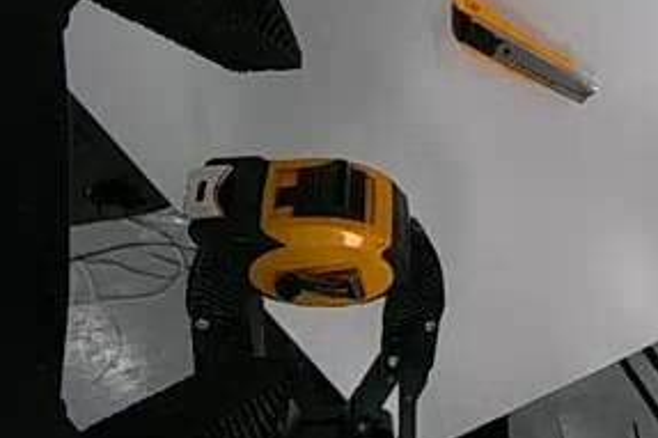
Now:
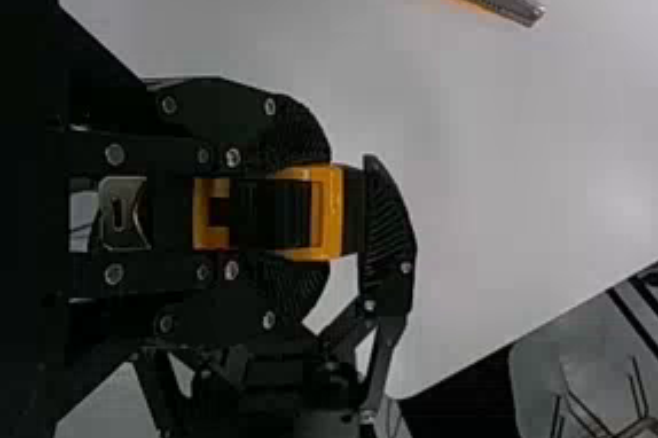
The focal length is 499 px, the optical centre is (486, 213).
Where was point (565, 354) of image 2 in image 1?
[565, 414]
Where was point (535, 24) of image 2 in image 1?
[586, 101]
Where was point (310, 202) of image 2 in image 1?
moved
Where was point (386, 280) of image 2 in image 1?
moved
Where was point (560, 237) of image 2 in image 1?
[585, 302]
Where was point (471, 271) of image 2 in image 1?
[494, 331]
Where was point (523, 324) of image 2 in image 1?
[538, 387]
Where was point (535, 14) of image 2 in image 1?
[587, 92]
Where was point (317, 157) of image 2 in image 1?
moved
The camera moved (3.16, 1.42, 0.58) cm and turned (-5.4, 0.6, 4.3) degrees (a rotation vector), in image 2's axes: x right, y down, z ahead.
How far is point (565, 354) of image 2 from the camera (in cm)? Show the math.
Match in image 1: (565, 414)
Lens distortion: small
Corrected for the turn = (565, 414) rotated by (5.4, -0.6, -4.3) degrees = (570, 355)
Shift in x = 570 - 565 = 5 px, too small to triangulate
Depth by eye ≈ 317.0 cm
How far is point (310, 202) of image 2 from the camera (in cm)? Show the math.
Match in image 1: it moved, so can't triangulate
Depth by eye ≈ 17.8 cm
